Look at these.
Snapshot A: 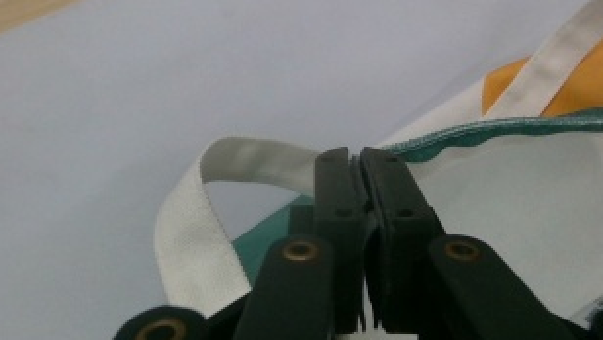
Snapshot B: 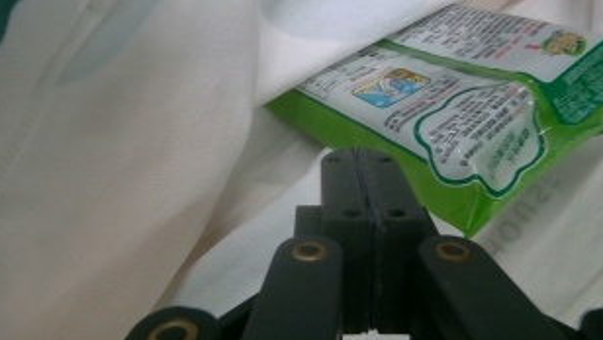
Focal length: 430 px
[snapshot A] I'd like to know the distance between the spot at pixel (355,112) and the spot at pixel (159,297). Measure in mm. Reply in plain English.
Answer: The distance from the spot at pixel (355,112) to the spot at pixel (159,297) is 145mm.
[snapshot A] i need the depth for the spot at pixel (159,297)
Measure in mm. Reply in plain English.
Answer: The spot at pixel (159,297) sits 208mm from the camera.
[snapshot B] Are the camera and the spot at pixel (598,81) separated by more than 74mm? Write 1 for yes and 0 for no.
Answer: 1
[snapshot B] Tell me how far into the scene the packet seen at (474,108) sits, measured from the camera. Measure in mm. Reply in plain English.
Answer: The packet seen at (474,108) has a depth from the camera of 141mm.
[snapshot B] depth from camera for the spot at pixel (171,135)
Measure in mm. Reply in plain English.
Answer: The camera is separated from the spot at pixel (171,135) by 132mm.
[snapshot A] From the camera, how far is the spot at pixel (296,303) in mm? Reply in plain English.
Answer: The estimated depth of the spot at pixel (296,303) from the camera is 62mm.
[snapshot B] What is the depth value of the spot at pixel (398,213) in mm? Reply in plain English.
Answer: The distance between the lens and the spot at pixel (398,213) is 84mm.
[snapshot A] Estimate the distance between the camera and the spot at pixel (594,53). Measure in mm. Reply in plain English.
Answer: The depth of the spot at pixel (594,53) is 218mm.
